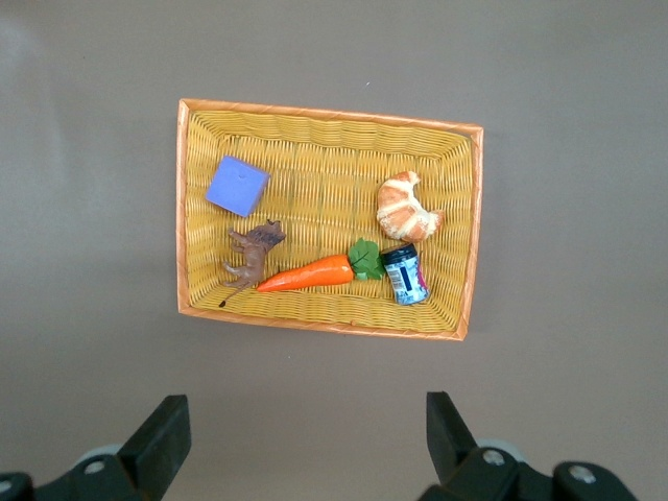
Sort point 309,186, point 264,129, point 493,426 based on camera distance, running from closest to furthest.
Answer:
1. point 264,129
2. point 309,186
3. point 493,426

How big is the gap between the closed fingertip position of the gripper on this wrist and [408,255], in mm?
409

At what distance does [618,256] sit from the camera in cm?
59.1

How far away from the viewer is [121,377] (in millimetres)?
622

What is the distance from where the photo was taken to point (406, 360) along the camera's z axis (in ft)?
2.009

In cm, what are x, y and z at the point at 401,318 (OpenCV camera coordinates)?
(9.1, 9.3, 56.6)

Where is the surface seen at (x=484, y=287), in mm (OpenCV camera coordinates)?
(221, 53, 599)

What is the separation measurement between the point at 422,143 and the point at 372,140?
0.224 ft

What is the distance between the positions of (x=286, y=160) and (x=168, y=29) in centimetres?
24.8

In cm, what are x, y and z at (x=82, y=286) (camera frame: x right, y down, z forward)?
(-38.5, 5.2, 60.8)

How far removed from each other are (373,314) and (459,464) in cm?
45.8

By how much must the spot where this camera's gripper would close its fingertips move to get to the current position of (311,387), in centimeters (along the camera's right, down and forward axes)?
(-2.7, 14.8, 45.5)

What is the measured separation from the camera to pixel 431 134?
52.6 cm

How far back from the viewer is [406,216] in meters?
0.541

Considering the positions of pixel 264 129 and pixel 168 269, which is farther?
pixel 168 269

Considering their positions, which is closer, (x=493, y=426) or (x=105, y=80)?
(x=105, y=80)

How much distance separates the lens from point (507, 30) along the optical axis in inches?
22.07

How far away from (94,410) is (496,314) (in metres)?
0.639

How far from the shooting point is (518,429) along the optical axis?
62.1 centimetres

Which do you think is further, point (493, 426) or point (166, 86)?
point (493, 426)

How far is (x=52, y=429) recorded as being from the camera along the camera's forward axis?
24.86 inches

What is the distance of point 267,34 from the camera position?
0.566 metres

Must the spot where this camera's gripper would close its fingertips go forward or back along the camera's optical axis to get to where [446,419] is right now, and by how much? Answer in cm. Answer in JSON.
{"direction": "back", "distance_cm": 3.7}

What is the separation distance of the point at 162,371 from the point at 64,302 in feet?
0.597

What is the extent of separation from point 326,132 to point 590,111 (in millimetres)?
379

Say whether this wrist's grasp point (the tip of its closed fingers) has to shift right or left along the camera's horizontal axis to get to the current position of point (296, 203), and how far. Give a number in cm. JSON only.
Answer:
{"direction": "left", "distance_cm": 4.6}

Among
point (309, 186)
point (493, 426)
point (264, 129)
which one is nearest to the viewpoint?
point (264, 129)
